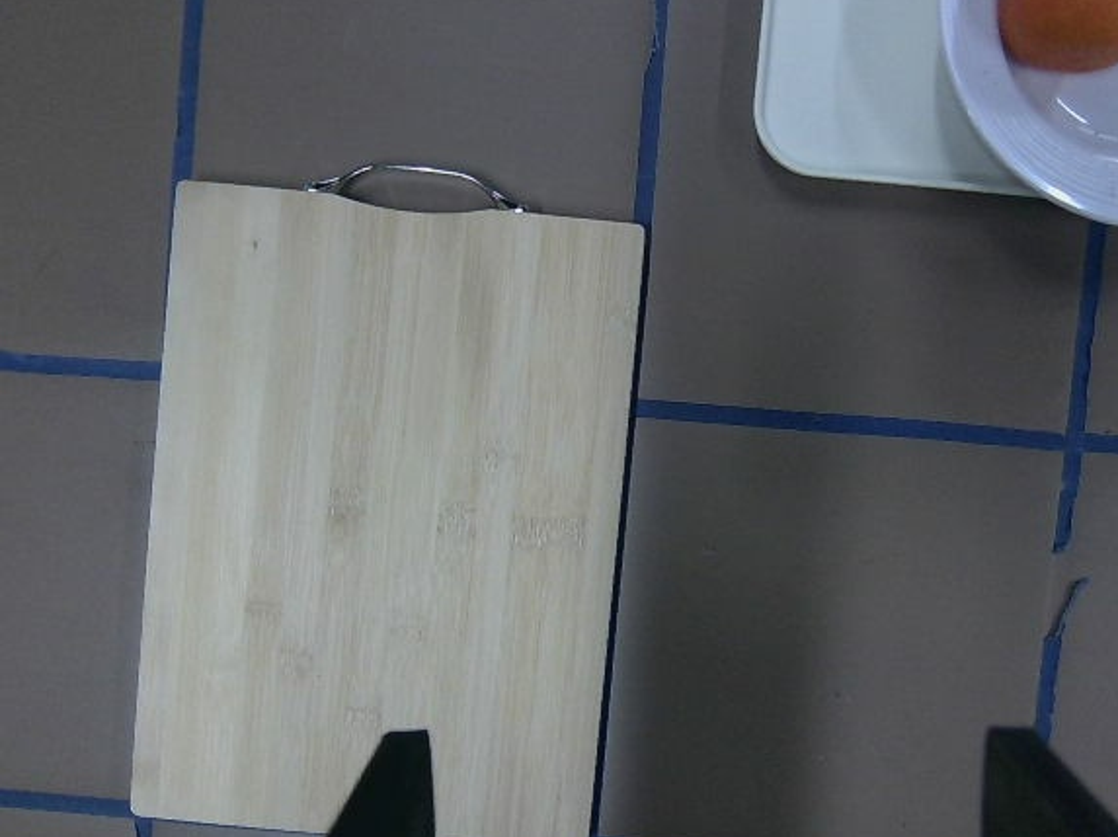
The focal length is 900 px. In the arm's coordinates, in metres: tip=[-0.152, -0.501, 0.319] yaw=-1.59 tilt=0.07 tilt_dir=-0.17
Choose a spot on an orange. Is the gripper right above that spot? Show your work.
Orange: at (1074, 14)
Where the gripper would land: (647, 512)
Gap right in the picture ≈ 0.196 m
Gap up in the picture ≈ 0.235 m
Picture right, in the arm's axes = (cos(yaw), sin(yaw)) = (cos(-1.59), sin(-1.59)) = (-0.019, -1.000)
Picture up, in the arm's axes = (-sin(yaw), cos(yaw)) = (1.000, -0.019)
Move = gap right × picture right + gap up × picture up = 0.196 × (-0.019, -1.000) + 0.235 × (1.000, -0.019) = (0.231, -0.200) m
Goal = tip + move = (-0.152, -0.501) + (0.231, -0.200) = (0.079, -0.701) m
Distance to move = √(0.231² + (-0.200)²) = 0.306 m
Lined up (within 0.02 m)? 0.306 ≥ 0.02, so no
